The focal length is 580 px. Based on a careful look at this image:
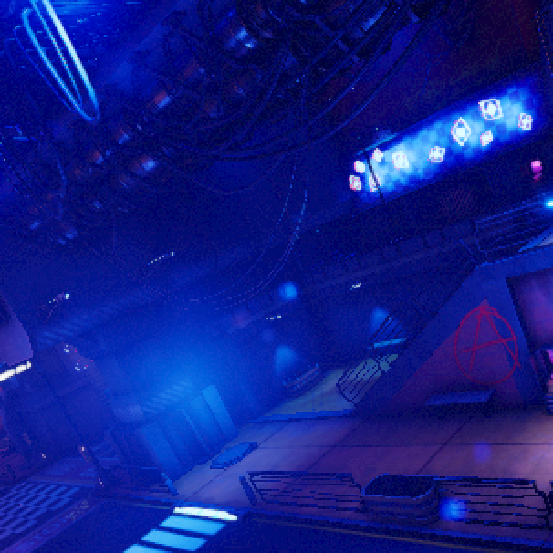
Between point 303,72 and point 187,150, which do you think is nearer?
point 303,72

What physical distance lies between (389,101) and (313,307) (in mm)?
11689

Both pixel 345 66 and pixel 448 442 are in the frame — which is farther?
pixel 448 442

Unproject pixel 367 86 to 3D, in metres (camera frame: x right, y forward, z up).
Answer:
(5.18, 33.60, 9.86)

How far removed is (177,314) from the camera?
2944 centimetres

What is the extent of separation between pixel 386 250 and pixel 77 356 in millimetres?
26501

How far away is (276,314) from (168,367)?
5.76 meters

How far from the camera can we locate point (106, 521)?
24428 millimetres

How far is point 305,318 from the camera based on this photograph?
31.8m

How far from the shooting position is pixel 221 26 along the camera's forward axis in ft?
42.4

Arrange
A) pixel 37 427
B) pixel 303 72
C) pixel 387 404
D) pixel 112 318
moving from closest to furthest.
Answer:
1. pixel 303 72
2. pixel 387 404
3. pixel 112 318
4. pixel 37 427

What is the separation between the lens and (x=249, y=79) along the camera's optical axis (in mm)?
14294

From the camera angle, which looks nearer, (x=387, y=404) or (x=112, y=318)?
(x=387, y=404)

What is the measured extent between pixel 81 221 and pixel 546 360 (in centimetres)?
1609

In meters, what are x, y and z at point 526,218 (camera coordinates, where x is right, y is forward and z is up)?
(9.83, 22.49, 2.18)

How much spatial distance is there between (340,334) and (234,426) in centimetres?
775

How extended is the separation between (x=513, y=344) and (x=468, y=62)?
57.2 feet

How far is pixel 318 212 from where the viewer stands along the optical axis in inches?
1326

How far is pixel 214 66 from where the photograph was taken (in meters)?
13.6

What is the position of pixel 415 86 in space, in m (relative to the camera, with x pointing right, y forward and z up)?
(7.33, 31.55, 9.39)

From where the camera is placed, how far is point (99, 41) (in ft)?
43.3

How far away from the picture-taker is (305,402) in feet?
90.1

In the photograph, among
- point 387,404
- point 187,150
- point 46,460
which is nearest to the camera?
point 187,150
